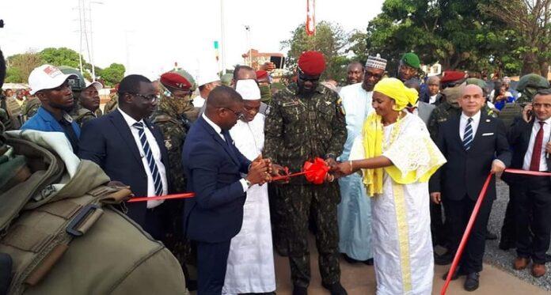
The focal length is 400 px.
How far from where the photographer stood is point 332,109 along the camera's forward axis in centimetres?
361

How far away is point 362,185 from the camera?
14.0 feet

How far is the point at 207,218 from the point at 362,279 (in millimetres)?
2032

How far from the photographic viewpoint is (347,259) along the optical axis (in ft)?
14.6

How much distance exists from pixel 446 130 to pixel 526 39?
50.4ft

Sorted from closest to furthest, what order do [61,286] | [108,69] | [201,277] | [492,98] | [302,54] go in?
[61,286]
[201,277]
[302,54]
[492,98]
[108,69]

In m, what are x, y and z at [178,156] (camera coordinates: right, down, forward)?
(-0.84, 0.08, 3.47)

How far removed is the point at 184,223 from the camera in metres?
2.88

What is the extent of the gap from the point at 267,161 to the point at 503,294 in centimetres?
258

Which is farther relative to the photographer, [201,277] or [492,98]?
[492,98]

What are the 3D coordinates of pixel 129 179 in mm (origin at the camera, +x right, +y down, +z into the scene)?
(-1012, 225, 2777)

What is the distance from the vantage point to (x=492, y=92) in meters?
9.95

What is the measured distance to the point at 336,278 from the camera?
365 centimetres

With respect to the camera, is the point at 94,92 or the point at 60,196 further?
the point at 94,92

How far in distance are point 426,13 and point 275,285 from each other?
23.2 metres

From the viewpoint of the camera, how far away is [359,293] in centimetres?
374

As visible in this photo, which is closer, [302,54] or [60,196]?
[60,196]

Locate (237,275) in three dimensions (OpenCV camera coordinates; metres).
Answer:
(-0.35, 1.16, 3.62)

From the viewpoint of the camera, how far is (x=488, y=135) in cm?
370

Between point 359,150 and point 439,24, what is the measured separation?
23384 millimetres

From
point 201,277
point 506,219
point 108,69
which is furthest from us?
point 108,69

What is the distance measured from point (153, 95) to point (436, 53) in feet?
75.4

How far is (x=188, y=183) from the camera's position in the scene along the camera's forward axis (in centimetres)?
286
